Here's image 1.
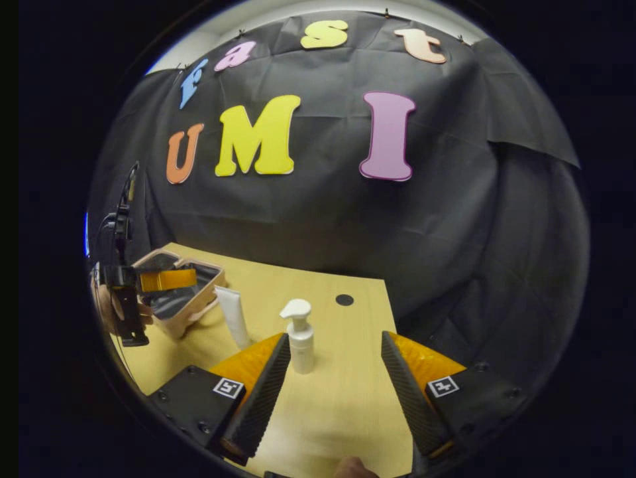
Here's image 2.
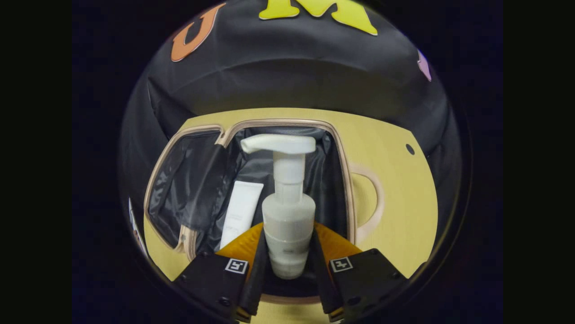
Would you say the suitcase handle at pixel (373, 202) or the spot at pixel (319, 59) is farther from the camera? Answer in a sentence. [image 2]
Of the suitcase handle at pixel (373, 202) and the spot at pixel (319, 59), the more remote from the camera is the spot at pixel (319, 59).
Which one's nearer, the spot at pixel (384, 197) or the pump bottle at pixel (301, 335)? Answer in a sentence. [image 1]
Comparing the spot at pixel (384, 197) with the pump bottle at pixel (301, 335), the nearer to the camera is the pump bottle at pixel (301, 335).
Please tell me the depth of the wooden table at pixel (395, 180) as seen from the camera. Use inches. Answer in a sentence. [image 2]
Relative to the camera, the wooden table at pixel (395, 180) sits at a depth of 10.6 inches.
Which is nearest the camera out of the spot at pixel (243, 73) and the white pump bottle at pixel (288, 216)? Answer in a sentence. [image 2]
Comparing the spot at pixel (243, 73) with the white pump bottle at pixel (288, 216), the nearer to the camera is the white pump bottle at pixel (288, 216).
